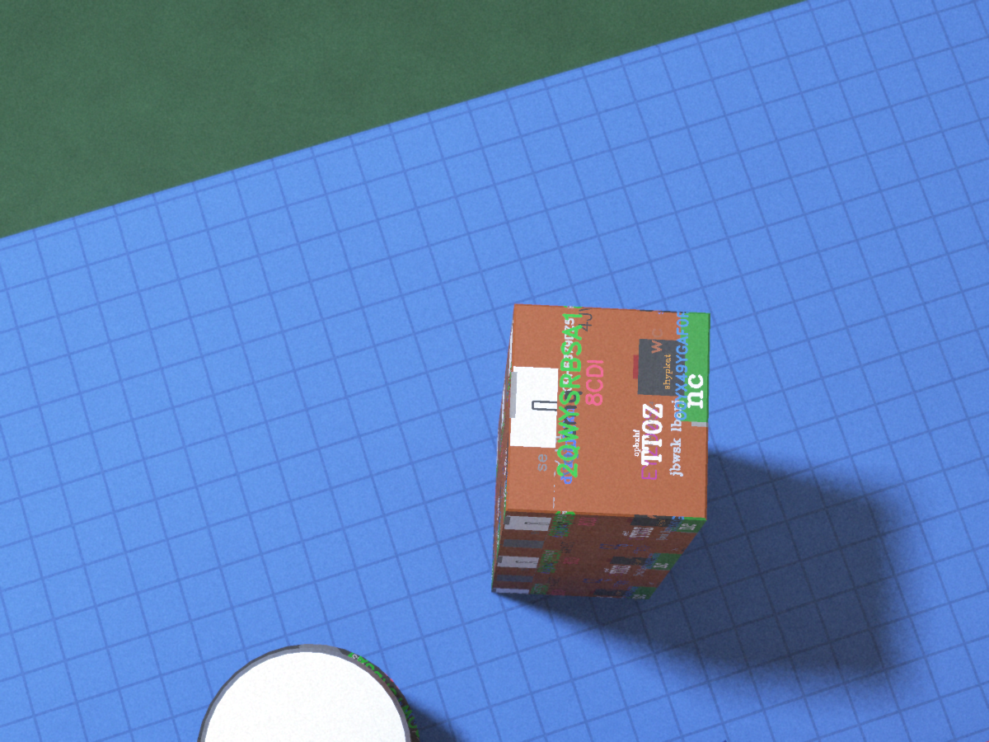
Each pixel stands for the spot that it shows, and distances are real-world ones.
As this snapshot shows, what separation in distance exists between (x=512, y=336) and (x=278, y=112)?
3.767 ft

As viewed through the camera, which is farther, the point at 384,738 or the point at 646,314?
the point at 384,738

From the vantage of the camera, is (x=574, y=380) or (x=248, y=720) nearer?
(x=574, y=380)

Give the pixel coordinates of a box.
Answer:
(600, 449)

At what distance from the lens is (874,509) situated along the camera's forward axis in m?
0.938

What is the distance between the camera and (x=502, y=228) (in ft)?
3.162

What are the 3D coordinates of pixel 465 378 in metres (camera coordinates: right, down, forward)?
(-0.013, 0.003, 0.947)

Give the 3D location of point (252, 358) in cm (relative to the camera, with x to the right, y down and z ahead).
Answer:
(-10.8, -0.6, 94.7)

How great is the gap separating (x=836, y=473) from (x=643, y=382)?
232 millimetres

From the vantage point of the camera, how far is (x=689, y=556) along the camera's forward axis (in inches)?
36.63

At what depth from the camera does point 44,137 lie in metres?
1.849

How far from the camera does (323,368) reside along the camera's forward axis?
0.946 m

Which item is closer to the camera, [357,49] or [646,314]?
[646,314]

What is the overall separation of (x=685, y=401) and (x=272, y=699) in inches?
8.16

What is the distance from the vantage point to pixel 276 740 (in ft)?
2.665

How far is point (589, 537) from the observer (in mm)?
770

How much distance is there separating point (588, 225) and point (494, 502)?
135 mm

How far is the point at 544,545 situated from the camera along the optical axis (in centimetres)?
79.3
